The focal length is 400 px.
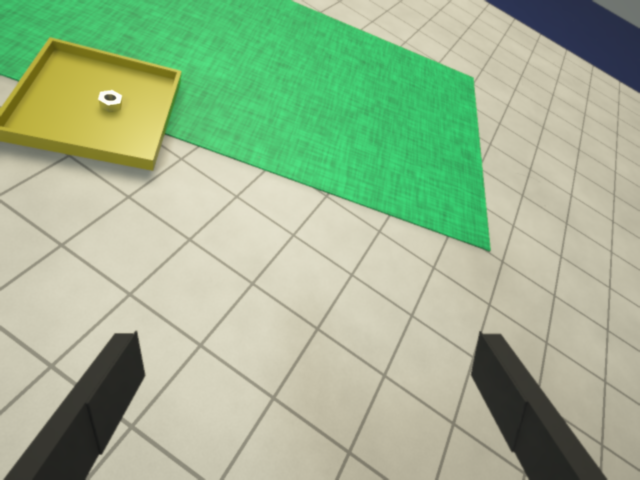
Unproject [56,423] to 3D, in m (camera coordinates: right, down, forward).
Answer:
(-0.048, 0.034, 0.074)

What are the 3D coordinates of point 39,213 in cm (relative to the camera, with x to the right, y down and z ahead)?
(-15.7, -1.5, 22.5)

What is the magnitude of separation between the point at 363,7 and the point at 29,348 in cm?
49.4

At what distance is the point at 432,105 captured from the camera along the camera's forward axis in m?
0.412

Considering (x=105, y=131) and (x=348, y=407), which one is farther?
(x=105, y=131)

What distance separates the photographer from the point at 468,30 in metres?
0.554

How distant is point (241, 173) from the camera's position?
0.939ft

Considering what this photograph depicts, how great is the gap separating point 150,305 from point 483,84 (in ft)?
1.460

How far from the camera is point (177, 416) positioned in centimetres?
19.0

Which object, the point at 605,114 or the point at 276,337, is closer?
the point at 276,337

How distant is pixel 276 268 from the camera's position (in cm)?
25.1

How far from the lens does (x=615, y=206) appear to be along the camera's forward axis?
41.4 centimetres

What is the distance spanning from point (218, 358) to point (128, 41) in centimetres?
27.0

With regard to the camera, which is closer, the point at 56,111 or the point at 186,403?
the point at 186,403

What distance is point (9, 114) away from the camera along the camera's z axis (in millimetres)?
247

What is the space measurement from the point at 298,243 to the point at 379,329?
7.6 centimetres

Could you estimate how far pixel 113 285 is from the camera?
0.215 metres
